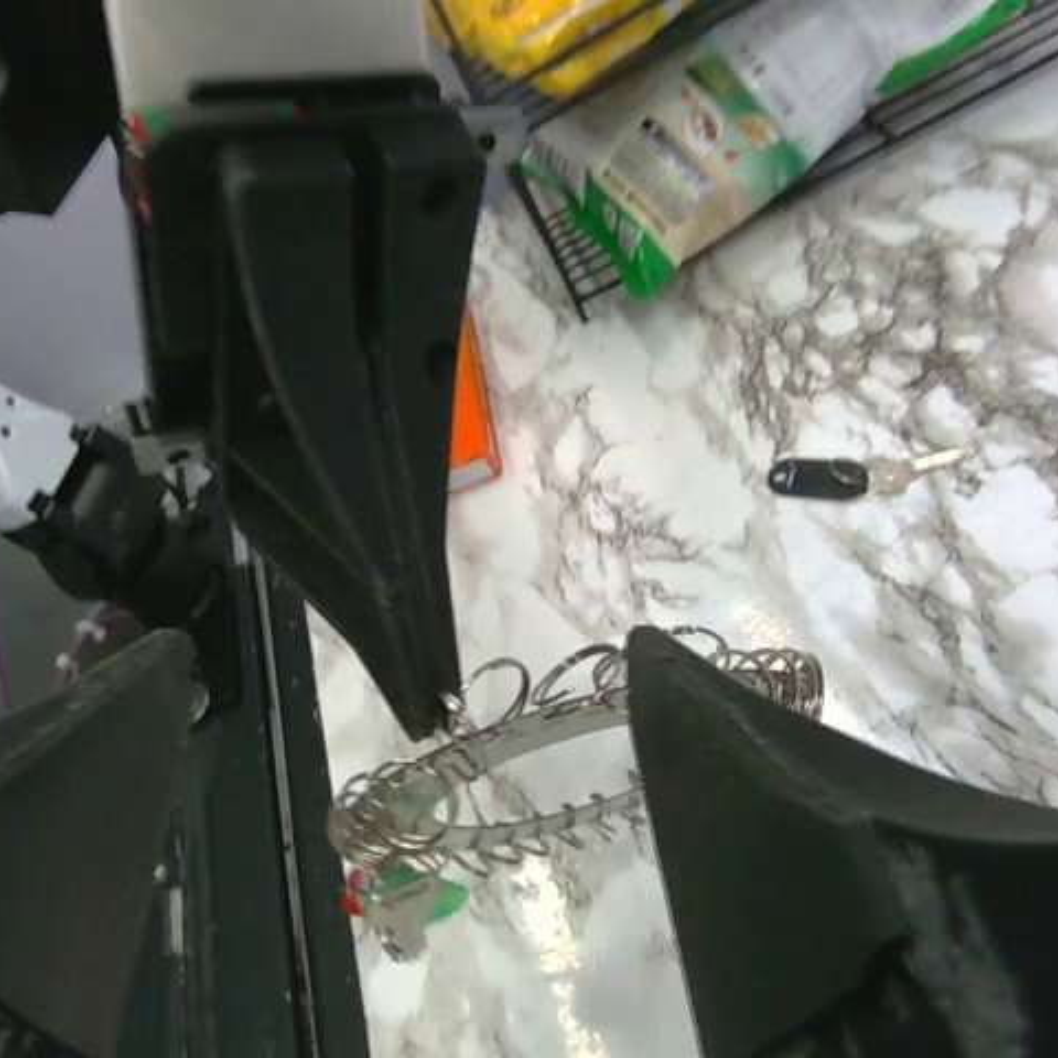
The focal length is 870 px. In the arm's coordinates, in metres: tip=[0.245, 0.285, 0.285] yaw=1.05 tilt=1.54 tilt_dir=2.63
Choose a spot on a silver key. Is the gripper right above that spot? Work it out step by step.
Silver key: at (891, 474)
Spot straight below the gripper: (708, 962)
Gap right in the image ≈ 0.132 m
Gap up in the image ≈ 0.206 m
Image right, in the arm's axes = (cos(yaw), sin(yaw)) = (cos(1.05), sin(1.05)) = (0.498, 0.867)
Image up, in the arm's axes = (-sin(yaw), cos(yaw)) = (-0.867, 0.498)
Move = gap right * image right + gap up * image up = 0.132 * (0.498, 0.867) + 0.206 * (-0.867, 0.498) = (-0.113, 0.217) m
New position = tip + move = (0.245, 0.285) + (-0.113, 0.217) = (0.132, 0.502) m
Distance to move = sqrt((-0.113)^2 + 0.217^2) = 0.245 m
Lined up (within 0.02 m)? 0.245 >= 0.02, so no
